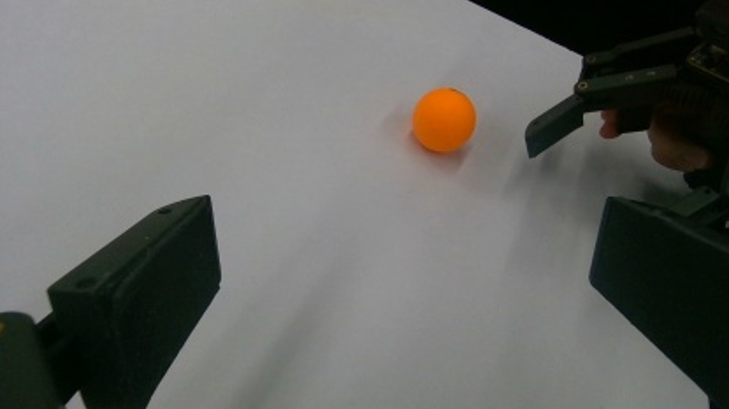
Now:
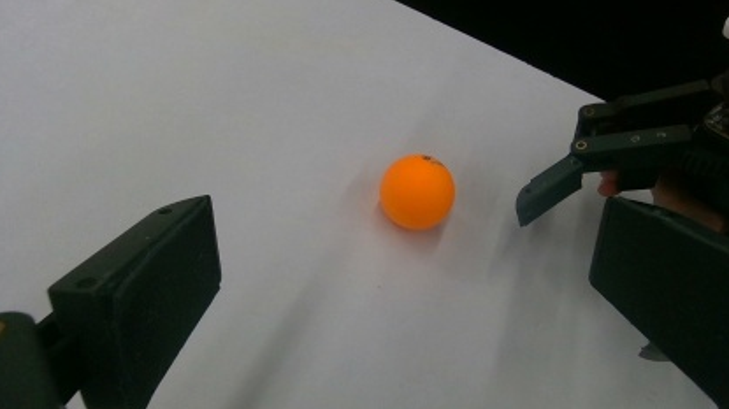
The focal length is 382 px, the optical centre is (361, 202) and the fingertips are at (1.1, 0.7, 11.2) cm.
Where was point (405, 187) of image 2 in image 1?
[434, 116]
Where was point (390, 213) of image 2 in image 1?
[421, 138]
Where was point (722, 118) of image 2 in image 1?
[702, 55]
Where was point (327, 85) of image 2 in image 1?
[367, 42]
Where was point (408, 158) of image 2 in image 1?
[437, 91]
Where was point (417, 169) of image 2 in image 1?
[444, 99]
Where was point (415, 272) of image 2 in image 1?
[441, 186]
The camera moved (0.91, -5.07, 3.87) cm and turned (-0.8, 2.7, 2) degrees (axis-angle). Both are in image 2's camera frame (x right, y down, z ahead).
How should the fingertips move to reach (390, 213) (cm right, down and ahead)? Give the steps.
In image 1: (421, 138)
Lens distortion: small
Without the rotation = (421, 138) rotated by (0.8, -2.7, -2) degrees = (400, 131)
Disparity in y = 131 − 213 = -82 px
Pixels from centre = 131 − 202 = -71 px
Depth = (focal length × move down − pixels from centre × move ahead) / disparity = (382 × (-5.07) − (-71) × 3.87) / (-82) = (-1936.74 − (-274.77)) / (-82) = -1661.97 / (-82) = 20.3 cm
Right of the camera = (x − centre x) × depth / focal length = (390 − 361) × 20.3 / 382 = 1.5 cm
Down from the camera = (y − centre y) × depth / focal length = (213 − 202) × 20.3 / 382 = 0.6 cm
From the fingertips = (right, down, depth) − fingertips = (1.5, 0.6, 20.3) − (1.1, 0.7, 11.2) = (0.4, -0.1, 9.1) cm
Between the fingers? no
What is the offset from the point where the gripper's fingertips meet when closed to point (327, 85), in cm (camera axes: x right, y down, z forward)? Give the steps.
In image 1: (367, 42)
Lens distortion: small
Without the rotation = (367, 42) rotated by (0.8, -2.7, -2) degrees = (343, 36)
Disparity in y = 36 − 85 = -49 px
Pixels from centre = 36 − 202 = -166 px
Depth = (focal length × move down − pixels from centre × move ahead) / disparity = (382 × (-5.07) − (-166) × 3.87) / (-49) = (-1936.74 − (-642.42)) / (-49) = -1294.32 / (-49) = 26.4 cm
Right of the camera = (x − centre x) × depth / focal length = (327 − 361) × 26.4 / 382 = -2.3 cm
Down from the camera = (y − centre y) × depth / focal length = (85 − 202) × 26.4 / 382 = -8.1 cm
From the fingertips = (right, down, depth) − fingertips = (-2.3, -8.1, 26.4) − (1.1, 0.7, 11.2) = (-3.4, -8.8, 15.2) cm
Between the fingers? no
